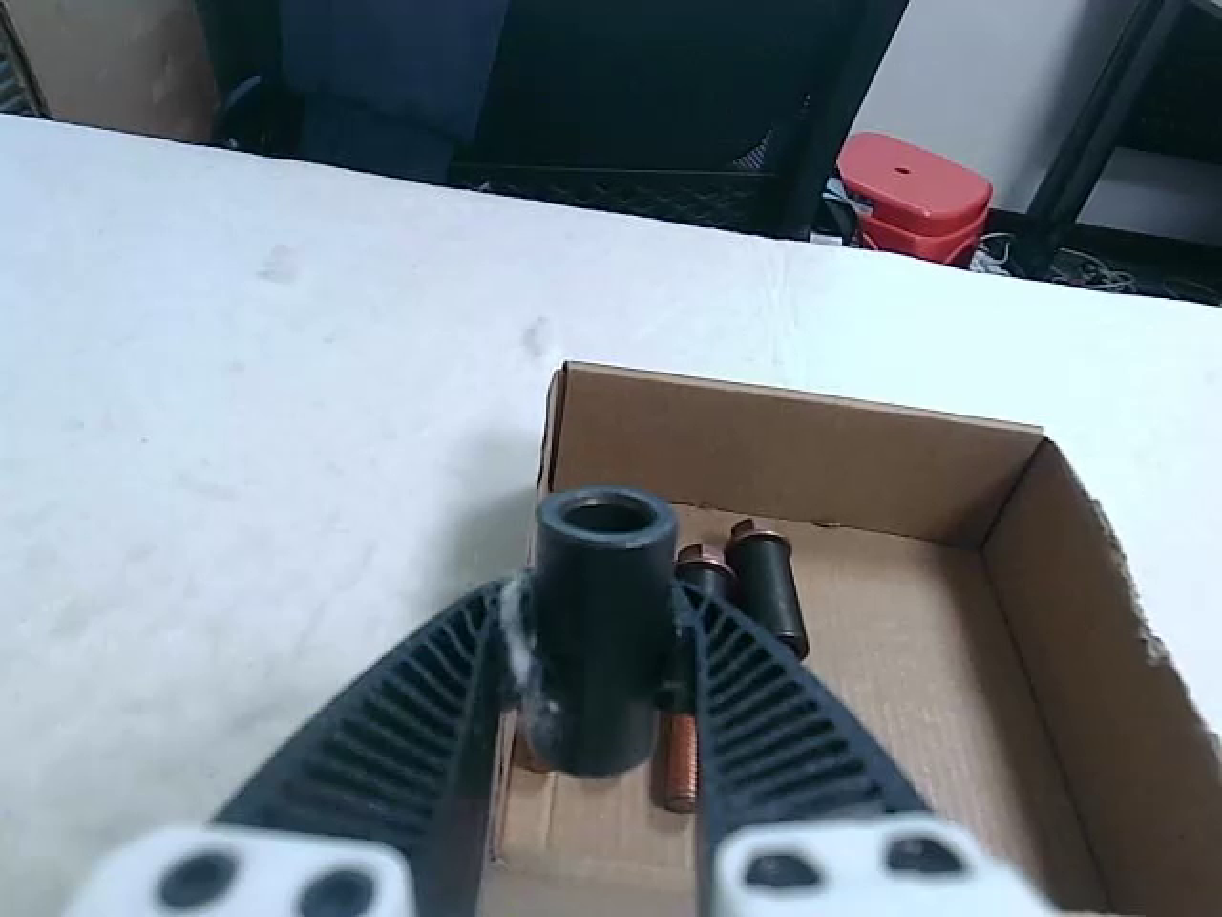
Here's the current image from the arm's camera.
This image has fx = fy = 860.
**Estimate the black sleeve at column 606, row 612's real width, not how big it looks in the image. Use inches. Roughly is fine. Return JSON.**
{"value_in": 1}

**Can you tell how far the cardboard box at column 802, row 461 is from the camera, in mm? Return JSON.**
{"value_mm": 281}

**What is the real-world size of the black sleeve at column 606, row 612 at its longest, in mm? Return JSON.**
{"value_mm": 41}

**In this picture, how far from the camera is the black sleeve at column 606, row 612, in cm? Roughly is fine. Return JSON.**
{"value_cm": 11}

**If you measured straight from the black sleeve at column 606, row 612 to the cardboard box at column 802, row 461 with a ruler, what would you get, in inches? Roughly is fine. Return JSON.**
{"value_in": 7}

